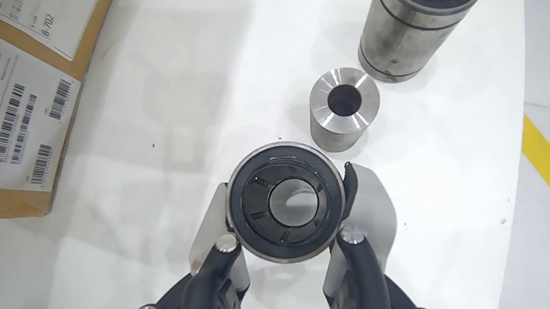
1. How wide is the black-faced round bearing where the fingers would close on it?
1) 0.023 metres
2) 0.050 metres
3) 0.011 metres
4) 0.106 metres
2
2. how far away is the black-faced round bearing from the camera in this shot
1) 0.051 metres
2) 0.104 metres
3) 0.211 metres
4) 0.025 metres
2
